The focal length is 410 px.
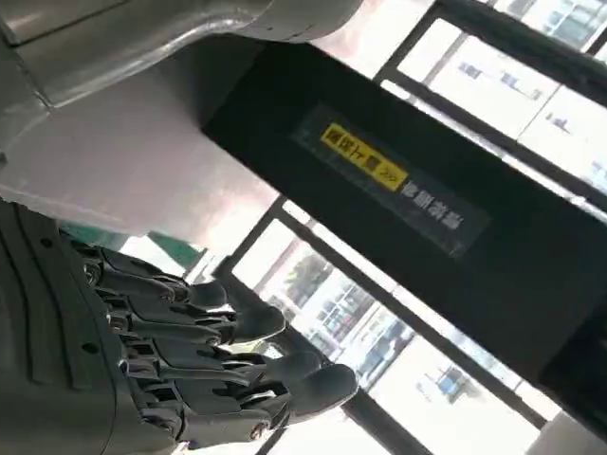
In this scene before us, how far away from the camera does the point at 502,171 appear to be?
1.292 ft

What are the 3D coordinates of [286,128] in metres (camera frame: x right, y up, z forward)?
(-0.019, 0.108, 0.448)

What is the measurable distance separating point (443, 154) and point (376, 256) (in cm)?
11.7

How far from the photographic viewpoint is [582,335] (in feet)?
1.18

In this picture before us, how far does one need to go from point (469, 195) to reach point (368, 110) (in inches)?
5.15

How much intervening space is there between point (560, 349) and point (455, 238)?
12.3cm

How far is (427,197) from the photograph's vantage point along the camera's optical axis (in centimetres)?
40.5

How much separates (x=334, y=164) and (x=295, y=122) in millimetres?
66

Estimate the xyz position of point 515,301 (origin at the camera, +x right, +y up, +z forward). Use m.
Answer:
(0.184, -0.065, 0.373)

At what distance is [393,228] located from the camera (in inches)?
16.05

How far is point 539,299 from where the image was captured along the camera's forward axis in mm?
369

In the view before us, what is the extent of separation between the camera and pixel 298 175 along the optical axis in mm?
437

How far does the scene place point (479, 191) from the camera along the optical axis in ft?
1.29

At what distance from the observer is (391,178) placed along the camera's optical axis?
0.41 metres

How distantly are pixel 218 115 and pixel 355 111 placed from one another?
0.16 m

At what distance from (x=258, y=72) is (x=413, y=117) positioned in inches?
7.09

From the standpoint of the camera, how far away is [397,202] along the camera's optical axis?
41.0cm

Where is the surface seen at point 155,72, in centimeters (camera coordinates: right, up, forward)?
(-13.5, 14.2, 36.3)
